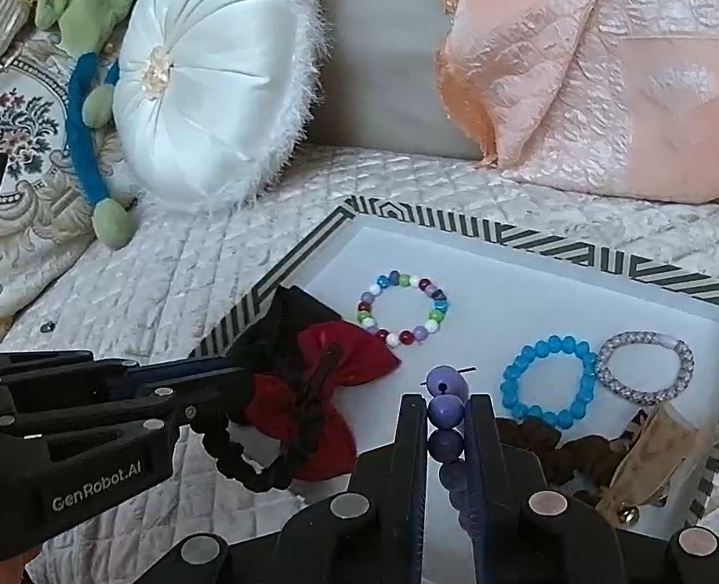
(1) distance camera point (76, 571)
[m] No need to be exact.
Solution: 0.27 metres.
(2) Please report the distance between the lens and point (284, 269). [m] No need to be exact.
Solution: 0.39 metres.
(3) So how far away from us is point (234, 136) in this picture in m? No need to be exact.
Solution: 0.50 metres.
(4) How far is point (600, 382) from me, looking through this camera in m? No need to be exact.
Solution: 0.26 metres.
